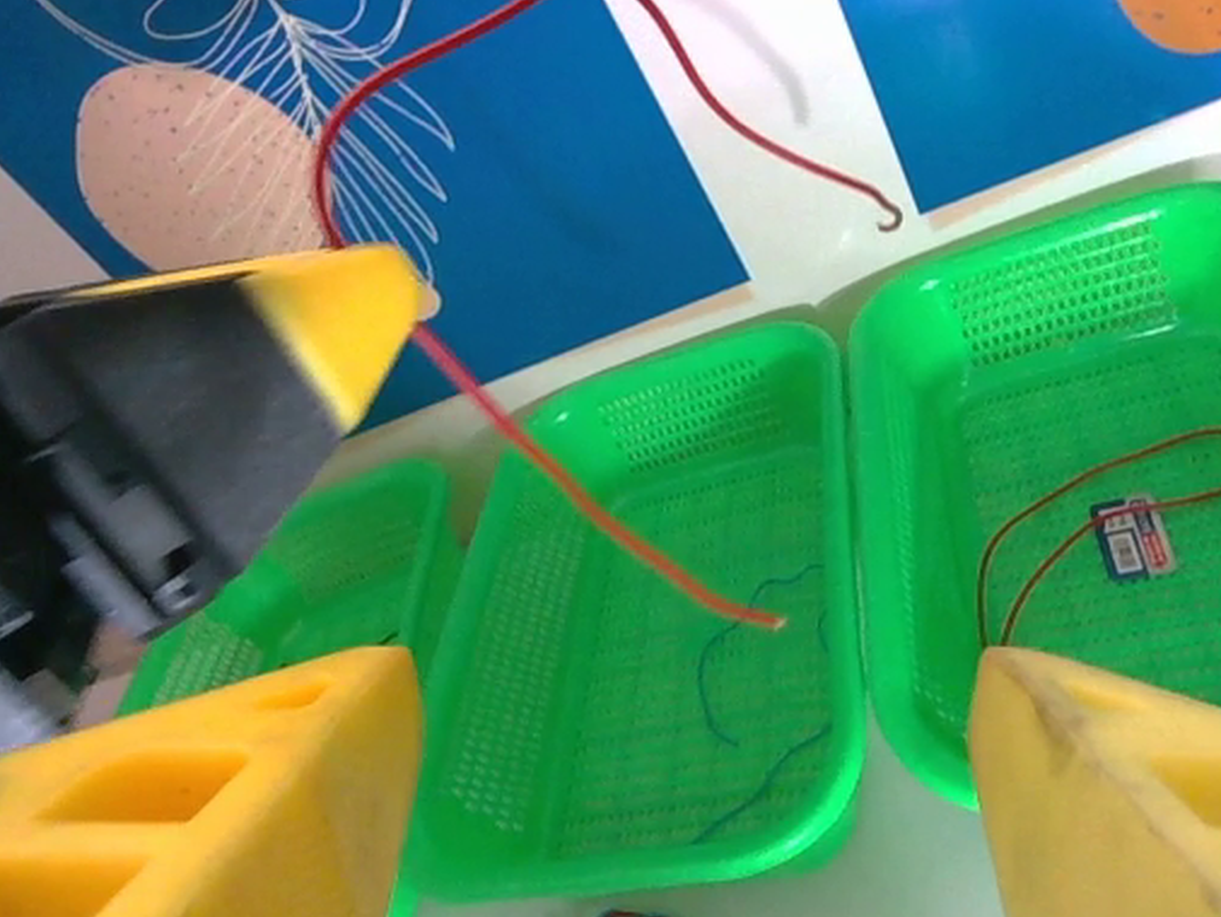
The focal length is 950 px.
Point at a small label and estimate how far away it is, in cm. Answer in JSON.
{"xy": [1135, 544], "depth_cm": 52.5}
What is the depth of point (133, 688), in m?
0.698
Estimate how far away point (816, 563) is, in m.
0.619
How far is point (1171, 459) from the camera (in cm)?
55.6
